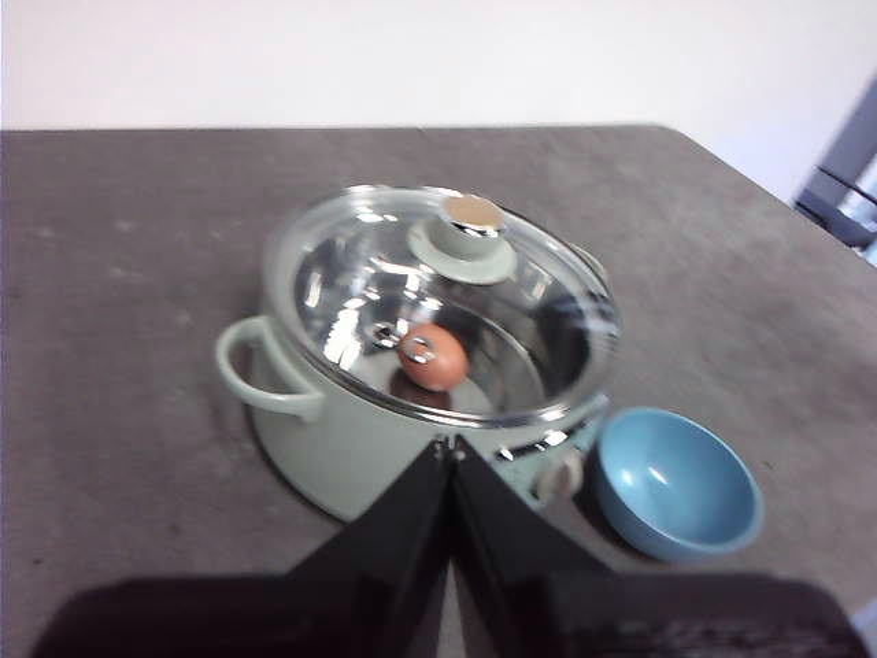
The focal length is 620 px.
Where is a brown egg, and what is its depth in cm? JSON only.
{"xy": [433, 359], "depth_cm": 44.1}
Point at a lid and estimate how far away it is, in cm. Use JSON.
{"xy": [376, 263], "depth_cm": 46.8}
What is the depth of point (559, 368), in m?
0.472
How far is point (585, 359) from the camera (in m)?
0.427
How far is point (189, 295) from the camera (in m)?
0.549
